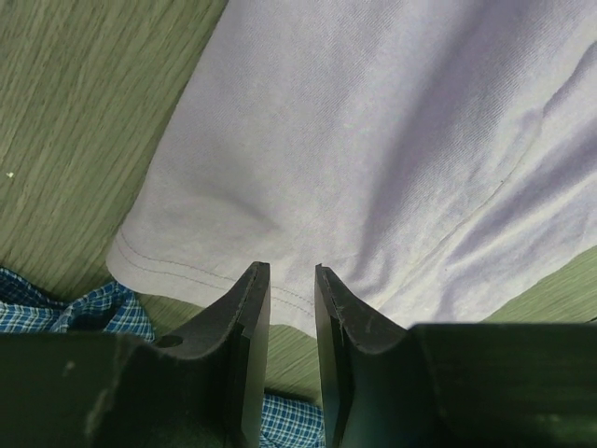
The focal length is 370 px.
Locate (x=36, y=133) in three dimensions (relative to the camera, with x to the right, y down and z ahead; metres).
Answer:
(-0.108, -0.038, 0.149)

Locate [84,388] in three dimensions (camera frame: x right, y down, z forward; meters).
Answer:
(-0.018, 0.014, 0.030)

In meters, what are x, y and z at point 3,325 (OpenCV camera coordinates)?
(-0.158, 0.053, 0.193)

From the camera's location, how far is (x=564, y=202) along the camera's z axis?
0.577ft

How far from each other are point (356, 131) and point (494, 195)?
73 mm

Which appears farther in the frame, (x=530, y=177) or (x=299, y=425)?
(x=299, y=425)

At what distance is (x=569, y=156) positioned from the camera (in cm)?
16.2

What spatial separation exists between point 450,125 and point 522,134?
0.096ft

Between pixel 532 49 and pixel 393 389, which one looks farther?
pixel 532 49

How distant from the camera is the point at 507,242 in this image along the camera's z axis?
19.3 centimetres

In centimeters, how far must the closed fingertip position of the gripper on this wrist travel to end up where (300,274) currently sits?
5.5

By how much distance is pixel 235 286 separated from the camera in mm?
113

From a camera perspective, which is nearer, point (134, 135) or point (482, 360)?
point (482, 360)

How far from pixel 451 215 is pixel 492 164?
2.9 centimetres

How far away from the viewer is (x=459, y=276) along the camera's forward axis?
206 millimetres

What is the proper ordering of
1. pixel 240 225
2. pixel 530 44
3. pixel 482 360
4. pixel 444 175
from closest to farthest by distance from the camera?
pixel 482 360
pixel 530 44
pixel 444 175
pixel 240 225

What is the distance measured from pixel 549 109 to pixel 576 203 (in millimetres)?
59

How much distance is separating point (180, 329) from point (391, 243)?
0.426 feet

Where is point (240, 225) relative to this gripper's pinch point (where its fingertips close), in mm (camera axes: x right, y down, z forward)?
(-26, -19, 33)

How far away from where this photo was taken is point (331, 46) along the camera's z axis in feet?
0.434

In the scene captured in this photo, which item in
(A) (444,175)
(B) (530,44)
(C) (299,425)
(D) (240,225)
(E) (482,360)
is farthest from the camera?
(C) (299,425)

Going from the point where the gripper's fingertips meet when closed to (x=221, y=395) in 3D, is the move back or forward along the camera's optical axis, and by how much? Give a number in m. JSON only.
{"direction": "back", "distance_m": 0.094}

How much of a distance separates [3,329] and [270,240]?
0.503 ft

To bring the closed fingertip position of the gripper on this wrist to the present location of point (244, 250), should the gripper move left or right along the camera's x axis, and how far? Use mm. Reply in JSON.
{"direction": "left", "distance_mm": 25}

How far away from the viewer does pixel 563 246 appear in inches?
7.76

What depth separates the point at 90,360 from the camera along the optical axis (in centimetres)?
3.2

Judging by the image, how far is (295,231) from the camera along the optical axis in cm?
18.6
